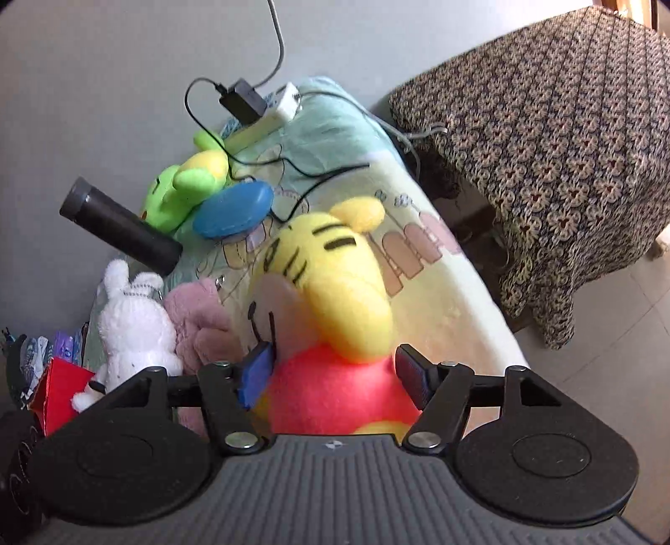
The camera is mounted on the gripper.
Prompt: Guess how far the dark cylinder at (119, 224) is from the lens. [cm] Leave out the unit.
Response: 36.7

Prompt: The patterned cloth-covered table at (565, 146): less than 50 cm from camera? True or false?
Response: True

Prompt: Depth-wise, the bedspread at (418, 251) or the surface at (369, 356): which comes first?
Response: surface at (369, 356)

